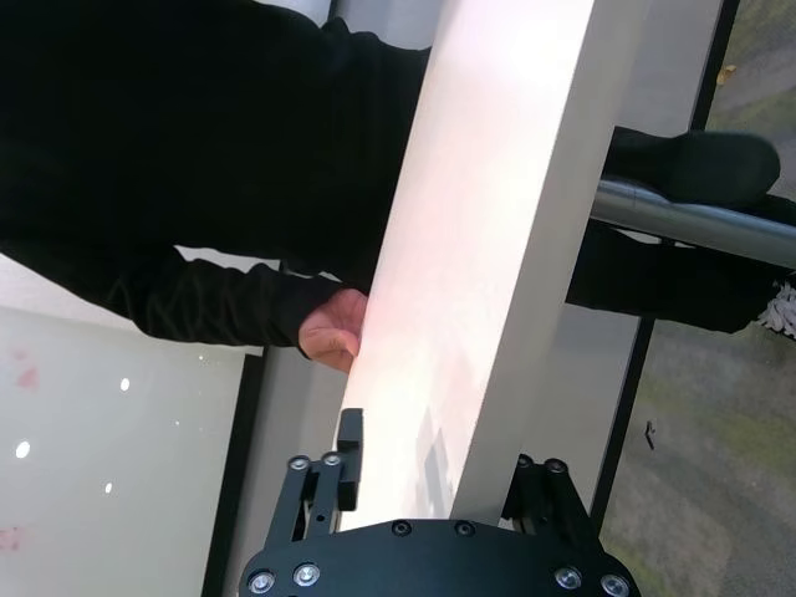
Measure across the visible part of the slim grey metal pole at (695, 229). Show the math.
Physical size ≈ 2.7 cm
Endpoints: (692, 243), (702, 205)
Size in the image = √((702 - 692)² + (243 - 205)²) = 39 px
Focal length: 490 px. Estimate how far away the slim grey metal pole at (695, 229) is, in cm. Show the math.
Distance = focal length × physical size / size in the image = 490 × 2.7 / 39 = 33.9 cm
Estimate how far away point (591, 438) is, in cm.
140.7
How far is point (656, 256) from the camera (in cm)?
79.0
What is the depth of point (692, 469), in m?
1.097
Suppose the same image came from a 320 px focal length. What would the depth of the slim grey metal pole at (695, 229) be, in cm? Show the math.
Distance = focal length × physical size / size in the image = 320 × 2.7 / 39 = 22.2 cm
